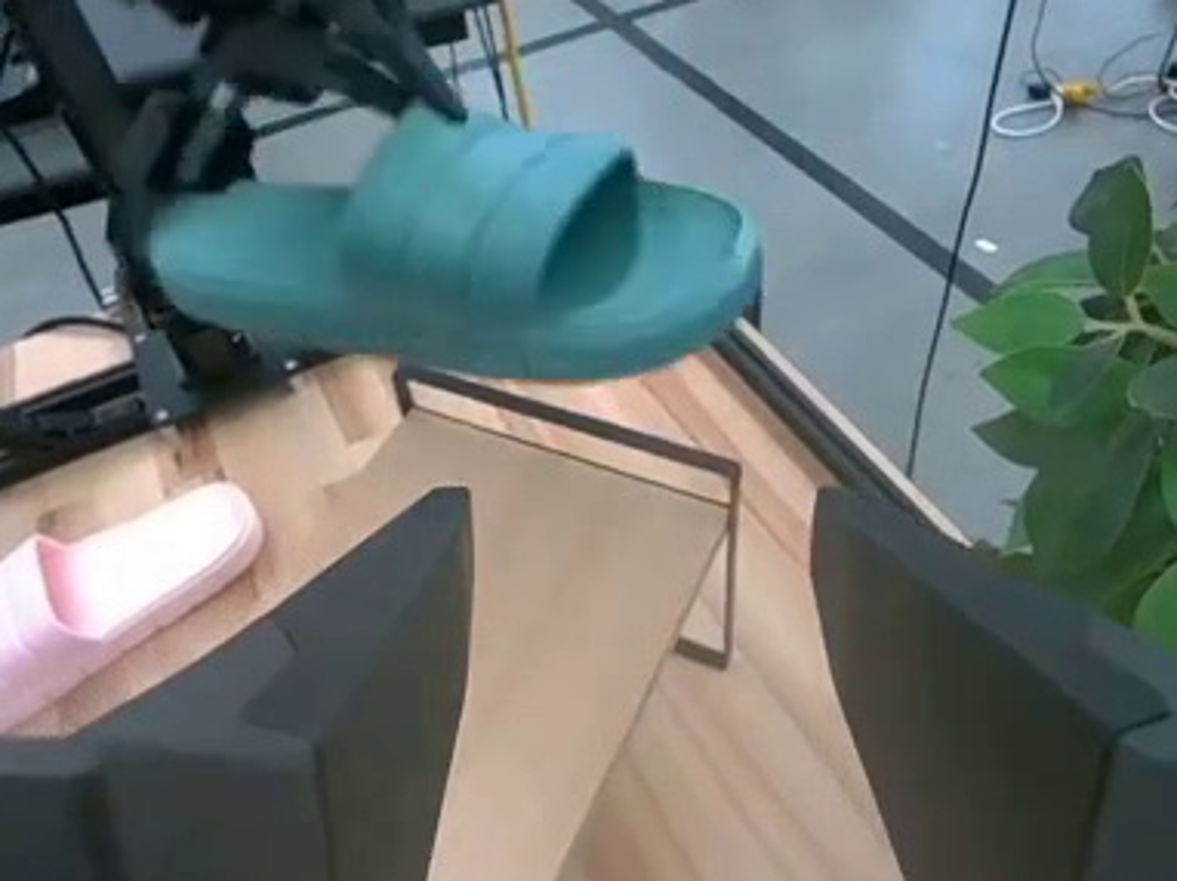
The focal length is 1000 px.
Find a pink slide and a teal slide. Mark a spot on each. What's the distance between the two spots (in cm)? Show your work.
Pink slide: pixel (72, 602), depth ≈ 64.5 cm
Teal slide: pixel (497, 263), depth ≈ 31.4 cm
Difference in the image plane ≈ 35.3 cm
Depth difference = 64.5 − 31.4 = 33.1 cm
Total distance = √(difference in the image plane² + depth difference²) = √(35.3² + 33.1²) = 48.4 cm
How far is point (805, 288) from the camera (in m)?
2.272
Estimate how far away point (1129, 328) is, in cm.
24.6
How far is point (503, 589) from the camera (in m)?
0.494
